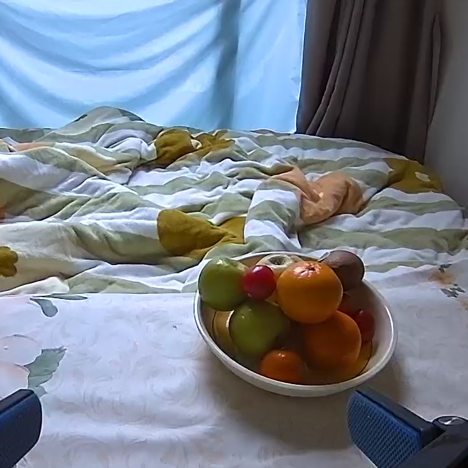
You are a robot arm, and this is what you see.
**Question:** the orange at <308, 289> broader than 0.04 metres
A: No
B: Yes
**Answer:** B: Yes

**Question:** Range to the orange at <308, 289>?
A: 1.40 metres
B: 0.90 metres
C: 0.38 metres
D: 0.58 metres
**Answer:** C: 0.38 metres

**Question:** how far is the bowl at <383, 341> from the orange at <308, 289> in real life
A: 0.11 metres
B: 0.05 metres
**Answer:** A: 0.11 metres

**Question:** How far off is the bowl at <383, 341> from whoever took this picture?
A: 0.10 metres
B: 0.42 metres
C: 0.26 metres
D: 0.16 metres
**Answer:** B: 0.42 metres

